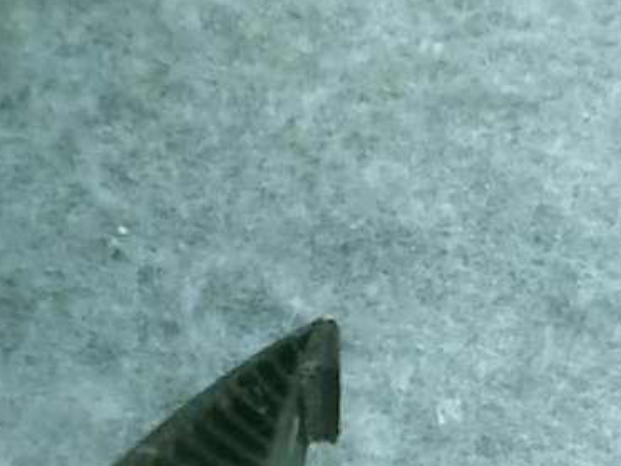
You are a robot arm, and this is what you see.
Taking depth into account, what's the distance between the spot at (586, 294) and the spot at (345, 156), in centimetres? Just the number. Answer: 5.4
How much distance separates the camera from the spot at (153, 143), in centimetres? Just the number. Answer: 14.4
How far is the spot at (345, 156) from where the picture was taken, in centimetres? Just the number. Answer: 14.4
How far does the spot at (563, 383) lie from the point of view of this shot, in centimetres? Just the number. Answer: 14.4
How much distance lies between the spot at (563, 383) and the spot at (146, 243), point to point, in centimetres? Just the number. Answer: 8.4
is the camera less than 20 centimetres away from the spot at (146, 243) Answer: Yes.
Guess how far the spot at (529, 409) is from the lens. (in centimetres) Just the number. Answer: 14.4
